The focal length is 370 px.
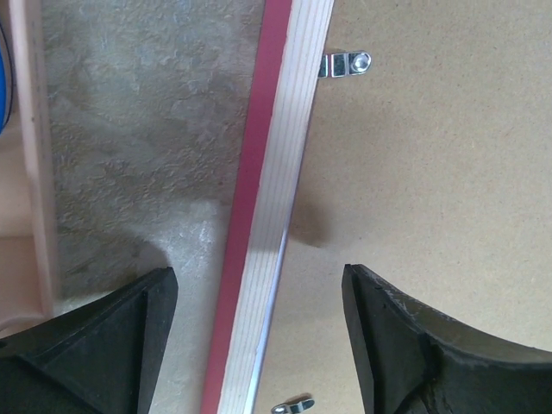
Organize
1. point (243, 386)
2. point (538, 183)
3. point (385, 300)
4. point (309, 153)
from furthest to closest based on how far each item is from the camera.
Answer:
point (538, 183)
point (243, 386)
point (309, 153)
point (385, 300)

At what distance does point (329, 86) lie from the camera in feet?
0.475

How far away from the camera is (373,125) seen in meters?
0.160

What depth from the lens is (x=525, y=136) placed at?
0.644ft

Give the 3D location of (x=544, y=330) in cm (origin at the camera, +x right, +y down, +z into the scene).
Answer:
(18.9, 8.7, 25.6)

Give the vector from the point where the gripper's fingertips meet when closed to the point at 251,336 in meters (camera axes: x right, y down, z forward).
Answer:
(-0.005, 0.034, 0.024)

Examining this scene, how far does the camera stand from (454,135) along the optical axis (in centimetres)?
17.9

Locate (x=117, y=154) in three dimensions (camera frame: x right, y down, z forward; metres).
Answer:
(-0.053, -0.017, 0.124)

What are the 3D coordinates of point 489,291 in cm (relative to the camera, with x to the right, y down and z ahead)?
(13.3, 5.2, 22.8)

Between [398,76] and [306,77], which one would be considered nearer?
[306,77]

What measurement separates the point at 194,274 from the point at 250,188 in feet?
0.148

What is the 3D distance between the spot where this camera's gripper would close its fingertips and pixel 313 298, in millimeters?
52

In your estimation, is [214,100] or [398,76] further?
[398,76]

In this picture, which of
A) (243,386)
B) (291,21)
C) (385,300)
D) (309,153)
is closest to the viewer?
(385,300)

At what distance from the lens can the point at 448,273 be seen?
8.26 inches

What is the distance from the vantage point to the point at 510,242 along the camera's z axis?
0.722ft

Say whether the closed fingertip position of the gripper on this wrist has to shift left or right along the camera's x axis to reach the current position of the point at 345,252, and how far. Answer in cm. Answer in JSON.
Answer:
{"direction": "right", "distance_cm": 4.1}

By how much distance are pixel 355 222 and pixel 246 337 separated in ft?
0.244

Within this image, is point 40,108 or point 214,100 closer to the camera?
point 40,108

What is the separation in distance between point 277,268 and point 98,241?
7.3 cm

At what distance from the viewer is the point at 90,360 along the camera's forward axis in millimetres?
82

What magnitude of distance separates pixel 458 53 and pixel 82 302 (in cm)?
18.8

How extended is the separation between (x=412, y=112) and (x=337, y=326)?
0.117 meters

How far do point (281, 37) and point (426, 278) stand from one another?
0.487 feet

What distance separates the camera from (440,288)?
211mm

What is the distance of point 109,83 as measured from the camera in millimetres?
115

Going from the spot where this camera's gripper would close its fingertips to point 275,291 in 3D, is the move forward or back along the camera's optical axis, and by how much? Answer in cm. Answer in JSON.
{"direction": "forward", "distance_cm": 2.6}
